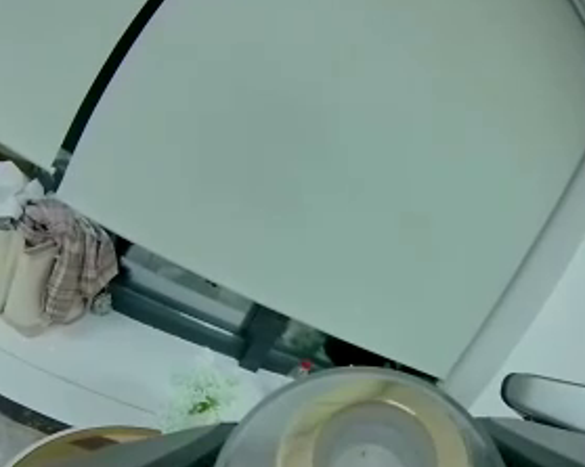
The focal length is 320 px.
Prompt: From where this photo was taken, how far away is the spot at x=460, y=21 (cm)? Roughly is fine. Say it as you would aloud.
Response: ninety-seven centimetres

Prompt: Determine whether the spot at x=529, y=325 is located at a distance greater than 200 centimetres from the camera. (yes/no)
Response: no

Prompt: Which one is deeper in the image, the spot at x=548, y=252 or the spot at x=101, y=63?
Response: the spot at x=548, y=252

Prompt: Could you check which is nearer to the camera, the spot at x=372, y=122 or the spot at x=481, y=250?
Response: the spot at x=372, y=122

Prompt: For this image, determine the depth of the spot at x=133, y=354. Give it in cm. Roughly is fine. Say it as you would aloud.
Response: ninety-five centimetres

